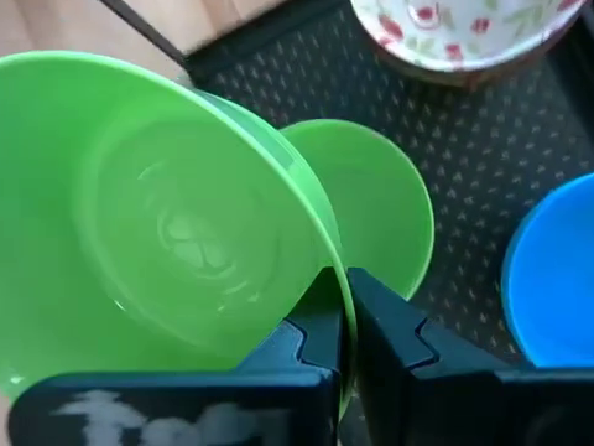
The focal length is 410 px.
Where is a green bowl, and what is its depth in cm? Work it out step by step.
Position in the image: (371, 180)
Opposite edges: (336, 121), (415, 290)
Size in pixels = √((415 − 336)² + (290 − 121)²) = 187 px
Real size ≈ 10.0 cm
Depth = focal length × real size ÷ size in pixels = 410 × 10.0 ÷ 187 = 21.9 cm
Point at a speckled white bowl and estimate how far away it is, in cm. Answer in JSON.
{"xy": [437, 25], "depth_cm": 22.6}
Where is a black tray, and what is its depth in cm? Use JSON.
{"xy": [501, 140], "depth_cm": 25.5}
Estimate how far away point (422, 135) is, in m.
0.265
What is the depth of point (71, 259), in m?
0.136
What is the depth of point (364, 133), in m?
0.217
